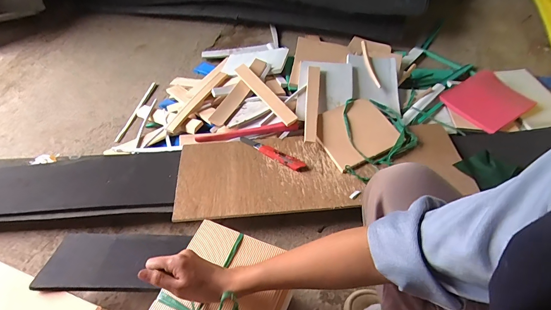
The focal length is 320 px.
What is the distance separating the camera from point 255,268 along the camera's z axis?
0.40 metres

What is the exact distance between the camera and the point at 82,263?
649 mm

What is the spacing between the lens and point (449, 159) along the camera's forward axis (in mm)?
779

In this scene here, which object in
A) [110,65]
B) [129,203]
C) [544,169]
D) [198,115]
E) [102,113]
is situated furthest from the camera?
[110,65]

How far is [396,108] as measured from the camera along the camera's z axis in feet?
3.19

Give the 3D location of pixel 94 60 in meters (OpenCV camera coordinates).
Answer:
(-0.764, -0.400, 1.342)

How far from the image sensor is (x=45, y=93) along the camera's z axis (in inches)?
46.96

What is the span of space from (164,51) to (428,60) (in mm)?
1058

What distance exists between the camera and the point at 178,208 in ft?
2.43

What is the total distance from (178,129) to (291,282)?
63.8cm

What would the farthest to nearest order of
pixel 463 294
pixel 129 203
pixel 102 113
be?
pixel 102 113 → pixel 129 203 → pixel 463 294

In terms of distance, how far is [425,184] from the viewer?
423mm

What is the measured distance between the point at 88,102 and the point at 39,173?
38.6 cm

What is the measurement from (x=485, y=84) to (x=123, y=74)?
4.289ft

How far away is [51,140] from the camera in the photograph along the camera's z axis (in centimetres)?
101.0

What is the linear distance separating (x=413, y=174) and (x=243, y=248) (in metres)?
0.27

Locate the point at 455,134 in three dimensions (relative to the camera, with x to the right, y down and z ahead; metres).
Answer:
(0.493, -0.055, 0.870)

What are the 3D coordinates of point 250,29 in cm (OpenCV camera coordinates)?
(-10.5, -53.3, 135.1)

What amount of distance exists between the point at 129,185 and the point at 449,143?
0.83 m

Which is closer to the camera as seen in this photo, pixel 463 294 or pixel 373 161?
pixel 463 294

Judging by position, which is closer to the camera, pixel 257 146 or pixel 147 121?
pixel 257 146

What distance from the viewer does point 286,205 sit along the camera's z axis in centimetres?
73.1
